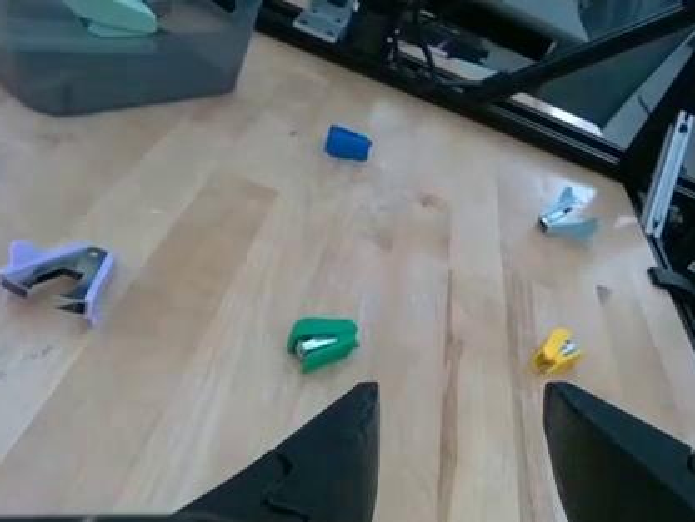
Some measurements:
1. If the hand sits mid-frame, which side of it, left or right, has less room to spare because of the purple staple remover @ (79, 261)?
left
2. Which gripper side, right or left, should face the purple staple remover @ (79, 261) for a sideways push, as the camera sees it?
left
